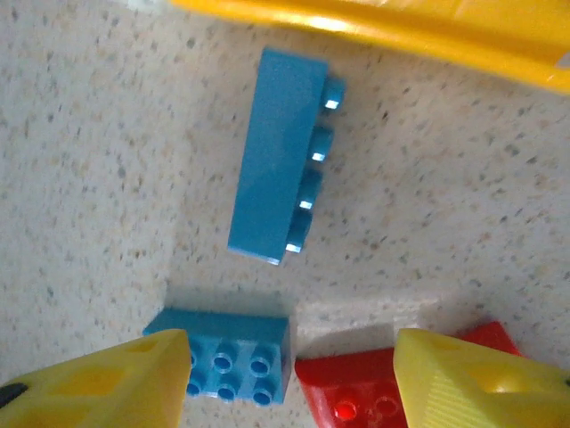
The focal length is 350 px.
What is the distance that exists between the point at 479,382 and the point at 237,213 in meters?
0.079

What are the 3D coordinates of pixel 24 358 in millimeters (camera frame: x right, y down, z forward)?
(-156, 84, 205)

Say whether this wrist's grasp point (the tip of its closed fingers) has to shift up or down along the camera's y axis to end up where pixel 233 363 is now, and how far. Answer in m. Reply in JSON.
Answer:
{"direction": "down", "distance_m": 0.025}

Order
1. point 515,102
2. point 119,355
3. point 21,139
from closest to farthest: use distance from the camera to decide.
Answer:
point 119,355 → point 515,102 → point 21,139

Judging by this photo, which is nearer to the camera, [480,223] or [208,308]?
[480,223]

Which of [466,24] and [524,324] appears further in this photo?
[524,324]

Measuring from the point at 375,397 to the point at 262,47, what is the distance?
0.141 meters

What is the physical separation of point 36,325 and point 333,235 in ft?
0.579

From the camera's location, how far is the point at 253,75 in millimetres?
129

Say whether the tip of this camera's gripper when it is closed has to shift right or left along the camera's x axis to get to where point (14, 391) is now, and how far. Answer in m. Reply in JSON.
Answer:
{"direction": "left", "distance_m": 0.049}

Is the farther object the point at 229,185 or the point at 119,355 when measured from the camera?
the point at 229,185

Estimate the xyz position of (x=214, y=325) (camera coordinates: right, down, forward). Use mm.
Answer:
(-32, 49, 156)

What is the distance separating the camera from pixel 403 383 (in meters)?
0.089

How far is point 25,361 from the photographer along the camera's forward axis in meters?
0.205

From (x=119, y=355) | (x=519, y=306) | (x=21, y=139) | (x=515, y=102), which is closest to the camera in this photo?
(x=119, y=355)

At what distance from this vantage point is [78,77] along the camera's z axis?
14.3 cm

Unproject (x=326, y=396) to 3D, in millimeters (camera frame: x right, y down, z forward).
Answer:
(17, 74, 144)

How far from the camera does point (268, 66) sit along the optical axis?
0.099 meters

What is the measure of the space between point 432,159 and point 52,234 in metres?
0.178

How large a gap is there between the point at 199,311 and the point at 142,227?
4.8 cm

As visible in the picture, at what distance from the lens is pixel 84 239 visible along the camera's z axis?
0.553 feet

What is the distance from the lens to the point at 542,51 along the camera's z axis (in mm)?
79

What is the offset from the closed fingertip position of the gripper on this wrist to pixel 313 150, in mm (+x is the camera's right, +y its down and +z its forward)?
(7, -56, 16)

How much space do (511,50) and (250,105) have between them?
0.276 feet

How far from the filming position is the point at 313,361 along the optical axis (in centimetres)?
16.1

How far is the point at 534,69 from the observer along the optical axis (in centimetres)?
8.2

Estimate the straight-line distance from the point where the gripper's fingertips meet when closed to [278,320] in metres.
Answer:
0.066
